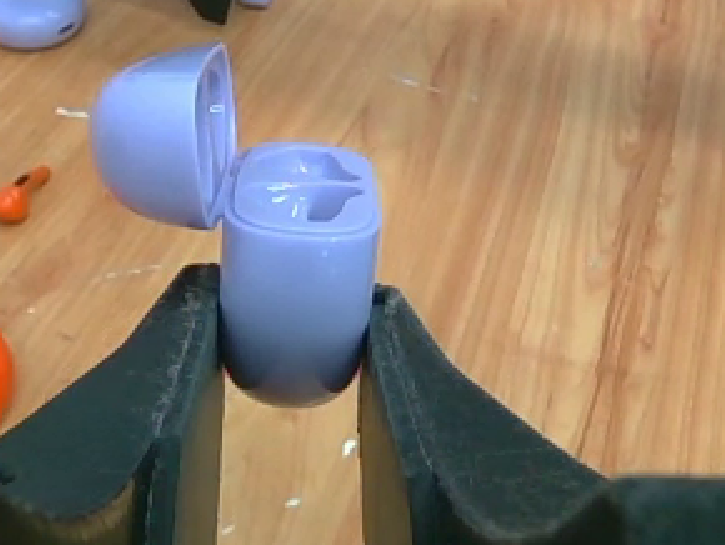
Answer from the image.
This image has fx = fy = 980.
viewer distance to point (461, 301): 362 millimeters.
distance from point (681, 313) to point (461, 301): 82 millimeters.
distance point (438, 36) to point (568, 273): 153 millimeters.
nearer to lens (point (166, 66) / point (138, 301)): Point (166, 66).
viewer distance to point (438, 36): 469 millimeters.
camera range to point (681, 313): 371 millimeters.
